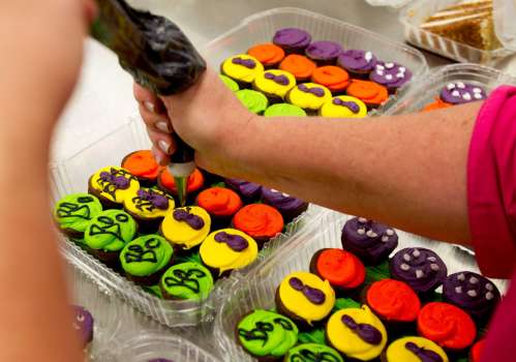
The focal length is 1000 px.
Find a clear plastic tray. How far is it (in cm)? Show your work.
Location: (319, 32)
Opposite edges: (209, 42), (424, 57)
Size in pixels = √((424 − 209)² + (57 − 42)²) = 216 px
Real size ≈ 24.2 cm
Distance from the camera = focal length × real size / size in pixels = 1000 × 24.2 / 216 = 112.0 cm
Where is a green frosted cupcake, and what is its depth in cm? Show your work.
Location: (146, 259)
Opposite edges: (125, 274), (168, 242)
Size in pixels = √((168 − 125)² + (274 − 242)²) = 54 px
Real size ≈ 4.6 cm
Distance from the camera = focal length × real size / size in pixels = 1000 × 4.6 / 54 = 85.2 cm
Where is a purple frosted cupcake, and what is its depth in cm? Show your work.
Location: (418, 269)
Opposite edges: (391, 260), (445, 277)
Size in pixels = √((445 − 391)² + (277 − 260)²) = 57 px
Real size ≈ 5.0 cm
Distance from the camera = focal length × real size / size in pixels = 1000 × 5.0 / 57 = 87.7 cm
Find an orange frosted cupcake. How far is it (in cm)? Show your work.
Location: (259, 221)
Opposite edges: (233, 217), (282, 225)
Size in pixels = √((282 − 233)² + (225 − 217)²) = 50 px
Real size ≈ 4.6 cm
Distance from the camera = focal length × real size / size in pixels = 1000 × 4.6 / 50 = 92.0 cm
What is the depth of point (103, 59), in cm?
104.4
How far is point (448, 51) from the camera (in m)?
1.068
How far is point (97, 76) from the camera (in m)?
1.024
